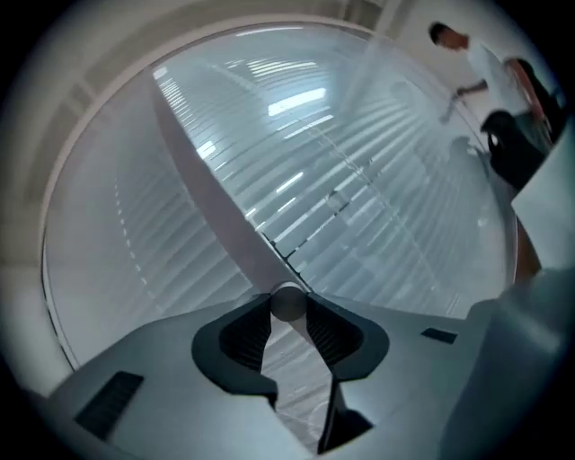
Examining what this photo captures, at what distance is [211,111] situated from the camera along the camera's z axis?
0.523 ft

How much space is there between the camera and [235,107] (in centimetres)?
16.5

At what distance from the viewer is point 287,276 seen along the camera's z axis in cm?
10.7
